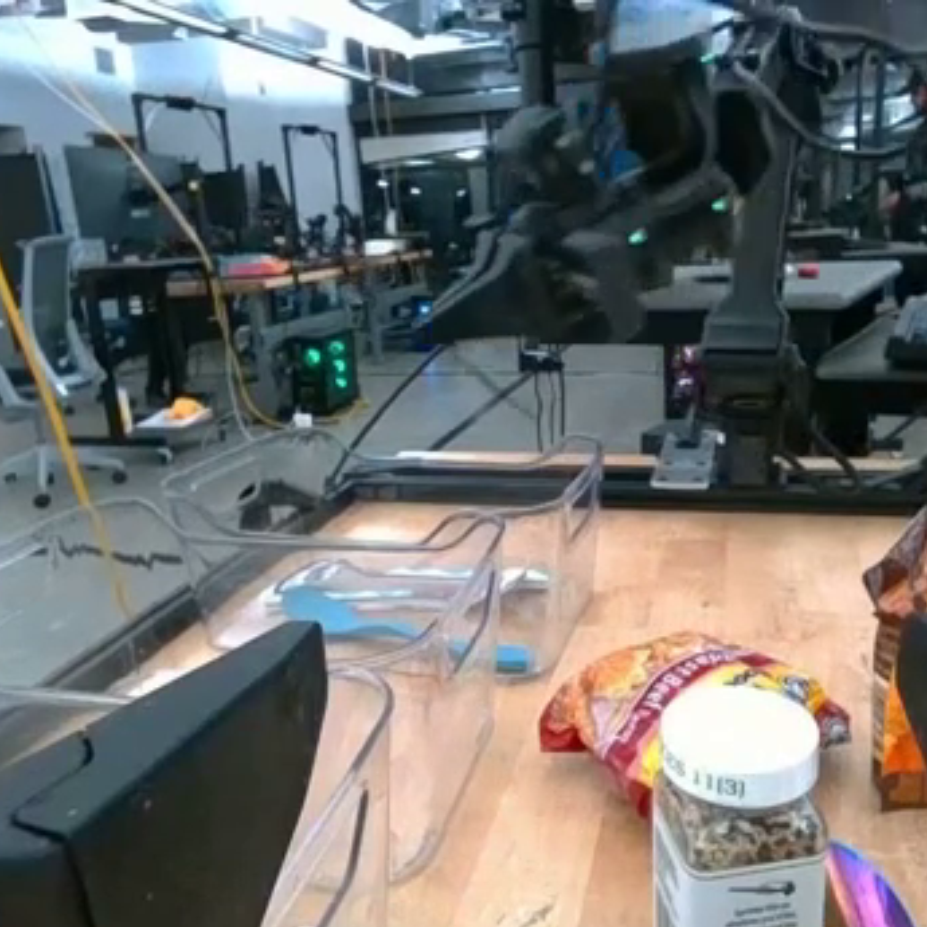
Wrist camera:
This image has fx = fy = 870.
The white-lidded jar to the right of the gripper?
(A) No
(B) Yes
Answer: (B)
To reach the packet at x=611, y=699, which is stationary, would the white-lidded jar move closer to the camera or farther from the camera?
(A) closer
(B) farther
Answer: (B)
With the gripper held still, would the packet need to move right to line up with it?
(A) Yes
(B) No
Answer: (B)
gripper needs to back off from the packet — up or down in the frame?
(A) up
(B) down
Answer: (A)
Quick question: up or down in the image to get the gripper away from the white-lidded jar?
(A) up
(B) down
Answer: (A)
